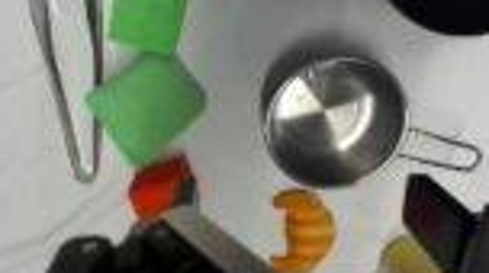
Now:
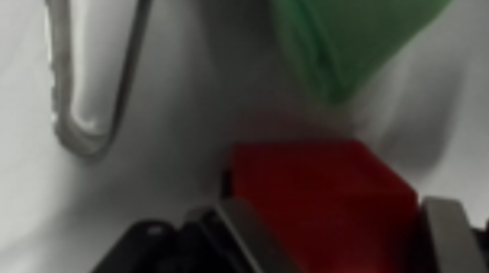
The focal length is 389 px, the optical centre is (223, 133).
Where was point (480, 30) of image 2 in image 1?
[225, 117]
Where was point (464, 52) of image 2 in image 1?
[222, 126]
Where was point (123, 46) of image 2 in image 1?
[91, 142]
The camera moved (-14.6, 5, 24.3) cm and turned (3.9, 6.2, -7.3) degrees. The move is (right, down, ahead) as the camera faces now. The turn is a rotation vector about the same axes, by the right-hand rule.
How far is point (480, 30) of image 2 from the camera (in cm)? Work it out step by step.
Same point in image 1: (225, 117)
Lens distortion: small
Corrected for the turn = (225, 117) rotated by (-3.9, -6.2, 7.3) degrees = (183, 141)
Parallax in x = 183 - 480 = -297 px
Pixels from centre = 183 - 223 = -40 px
Depth = (focal length * move right - pixels from centre * move ahead) / parallax = (389 * (-14.6) - (-40) * 24.3) / (-297) = (-5679.4 - (-972)) / (-297) = -4707.4 / (-297) = 15.8 cm
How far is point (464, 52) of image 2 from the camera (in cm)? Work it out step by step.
Same point in image 1: (222, 126)
Lens distortion: small
Corrected for the turn = (222, 126) rotated by (-3.9, -6.2, 7.3) degrees = (179, 150)
Parallax in x = 179 - 464 = -285 px
Pixels from centre = 179 - 223 = -44 px
Depth = (focal length * move right - pixels from centre * move ahead) / parallax = (389 * (-14.6) - (-44) * 24.3) / (-285) = (-5679.4 - (-1069.2)) / (-285) = -4610.2 / (-285) = 16.2 cm
